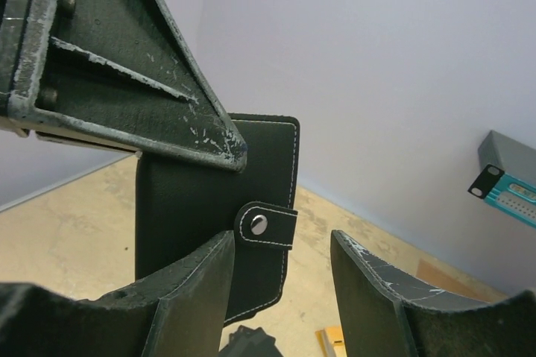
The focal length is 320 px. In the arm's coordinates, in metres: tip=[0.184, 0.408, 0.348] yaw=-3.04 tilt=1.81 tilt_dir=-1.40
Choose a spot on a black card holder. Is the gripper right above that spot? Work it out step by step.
Black card holder: at (198, 200)
Spot straight below the gripper: (264, 283)
Offset right in the image ≈ -0.039 m
Offset up in the image ≈ 0.001 m
Image right, in the arm's axes = (cos(yaw), sin(yaw)) = (cos(-3.04), sin(-3.04)) = (-0.995, -0.101)
Image up, in the arm's axes = (-sin(yaw), cos(yaw)) = (0.101, -0.995)
Move = offset right × image right + offset up × image up = -0.039 × (-0.995, -0.101) + 0.001 × (0.101, -0.995) = (0.039, 0.003) m
New position = tip + move = (0.184, 0.408) + (0.039, 0.003) = (0.223, 0.411) m
Distance to move = √(0.039² + 0.003²) = 0.039 m
Lined up (within 0.02 m)? 0.039 ≥ 0.02, so no
